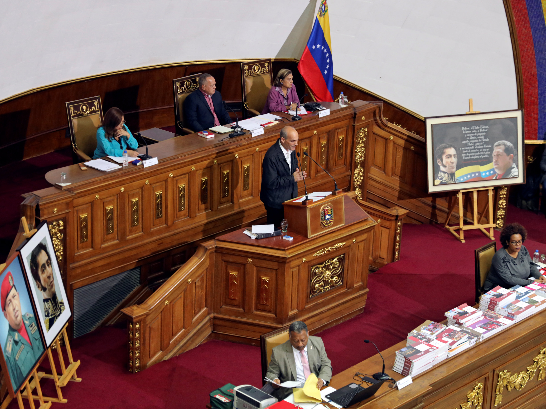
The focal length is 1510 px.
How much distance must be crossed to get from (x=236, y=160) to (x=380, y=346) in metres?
2.33

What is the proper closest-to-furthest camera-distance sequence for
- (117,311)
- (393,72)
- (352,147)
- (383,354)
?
1. (383,354)
2. (117,311)
3. (352,147)
4. (393,72)

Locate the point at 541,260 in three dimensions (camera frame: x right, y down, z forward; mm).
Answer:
(2368, 490, 13295)

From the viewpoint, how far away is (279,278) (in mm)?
12133

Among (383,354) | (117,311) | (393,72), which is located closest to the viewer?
(383,354)

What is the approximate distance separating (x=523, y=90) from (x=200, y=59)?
4.14m

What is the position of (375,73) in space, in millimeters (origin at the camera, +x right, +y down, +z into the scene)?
(1339, -1719, 19812)

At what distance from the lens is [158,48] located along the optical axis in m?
18.3

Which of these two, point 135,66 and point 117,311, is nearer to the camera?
point 117,311

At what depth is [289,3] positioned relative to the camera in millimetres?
19594

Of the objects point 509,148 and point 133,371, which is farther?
point 509,148

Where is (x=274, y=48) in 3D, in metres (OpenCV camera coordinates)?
(0.02, -2.11, 20.34)

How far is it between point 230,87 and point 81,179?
8.70 m

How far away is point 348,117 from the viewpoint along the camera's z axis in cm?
1570

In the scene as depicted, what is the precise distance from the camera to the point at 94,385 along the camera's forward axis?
36.3 feet

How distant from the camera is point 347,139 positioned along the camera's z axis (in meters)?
15.9

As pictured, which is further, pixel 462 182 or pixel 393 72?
pixel 393 72

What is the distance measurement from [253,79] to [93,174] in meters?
5.63

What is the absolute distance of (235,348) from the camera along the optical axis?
12.5m

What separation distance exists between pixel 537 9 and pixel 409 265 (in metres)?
3.96

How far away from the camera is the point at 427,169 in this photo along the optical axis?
1622cm

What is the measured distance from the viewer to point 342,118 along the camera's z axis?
15.6 meters

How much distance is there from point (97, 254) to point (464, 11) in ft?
24.3
